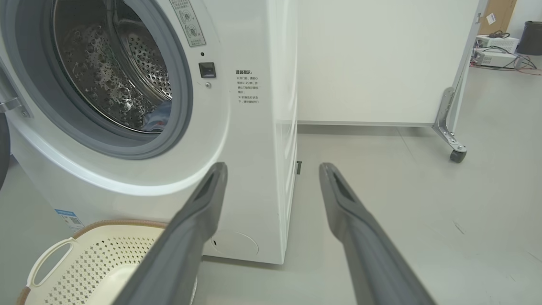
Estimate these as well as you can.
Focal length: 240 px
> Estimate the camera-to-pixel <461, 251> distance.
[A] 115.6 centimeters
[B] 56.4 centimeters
B
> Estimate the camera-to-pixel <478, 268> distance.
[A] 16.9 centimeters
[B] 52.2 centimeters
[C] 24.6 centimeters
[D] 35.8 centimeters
B
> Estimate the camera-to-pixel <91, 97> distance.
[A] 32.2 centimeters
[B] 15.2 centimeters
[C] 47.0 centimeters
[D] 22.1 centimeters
C
